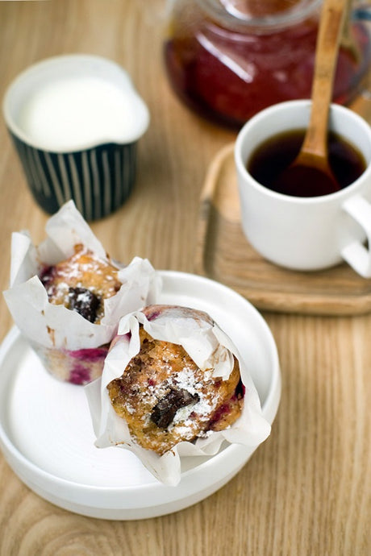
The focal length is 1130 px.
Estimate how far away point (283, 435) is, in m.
0.633
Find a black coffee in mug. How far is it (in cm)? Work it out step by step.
Pixel: (306, 178)
Edges: (247, 163), (365, 165)
Size in the image = sqrt((365 - 247)**2 + (165 - 163)**2) = 118 px
True size ~ 7.3 cm
Distance = focal length * true size / size in the image = 1130 * 7.3 / 118 = 69.9 cm
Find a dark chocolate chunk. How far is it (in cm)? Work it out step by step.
Pixel: (171, 406)
Edges: (152, 421), (188, 392)
Size in the image = sqrt((188 - 152)**2 + (421 - 392)**2) = 46 px
True size ~ 2.3 cm
Distance = focal length * true size / size in the image = 1130 * 2.3 / 46 = 56.5 cm
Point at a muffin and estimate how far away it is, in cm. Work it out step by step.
Pixel: (173, 391)
Edges: (107, 355), (264, 439)
Size in the image = sqrt((264 - 107)**2 + (439 - 355)**2) = 178 px
True size ~ 8.8 cm
Distance = focal length * true size / size in the image = 1130 * 8.8 / 178 = 55.9 cm
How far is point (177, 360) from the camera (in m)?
0.561
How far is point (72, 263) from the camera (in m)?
0.622
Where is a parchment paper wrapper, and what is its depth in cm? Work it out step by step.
Pixel: (205, 357)
Edges: (114, 339), (255, 447)
Size in the image = sqrt((255 - 114)**2 + (447 - 339)**2) = 178 px
True size ~ 8.7 cm
Distance = focal length * true size / size in the image = 1130 * 8.7 / 178 = 55.2 cm
